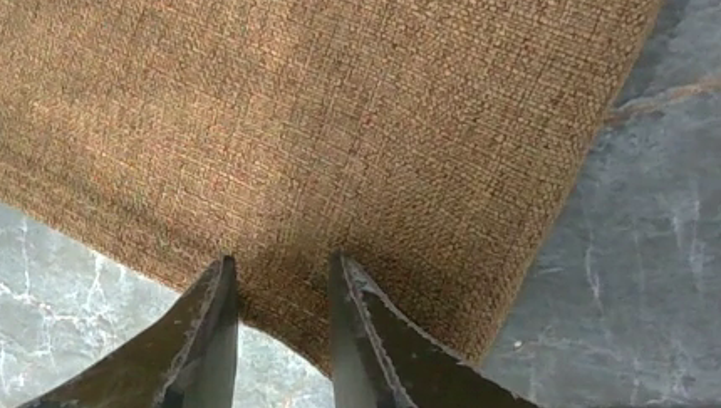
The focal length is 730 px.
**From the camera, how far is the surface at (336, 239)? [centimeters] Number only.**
14.9

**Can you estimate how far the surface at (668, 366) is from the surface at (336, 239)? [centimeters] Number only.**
6.6

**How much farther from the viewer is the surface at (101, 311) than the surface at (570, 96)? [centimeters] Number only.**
5.4

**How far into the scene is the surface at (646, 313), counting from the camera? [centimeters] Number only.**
13.7

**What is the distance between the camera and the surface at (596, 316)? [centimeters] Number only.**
14.0

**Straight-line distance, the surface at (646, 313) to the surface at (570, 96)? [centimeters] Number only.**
4.2

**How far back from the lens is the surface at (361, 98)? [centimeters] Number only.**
14.1

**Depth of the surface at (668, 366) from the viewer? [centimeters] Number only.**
13.8

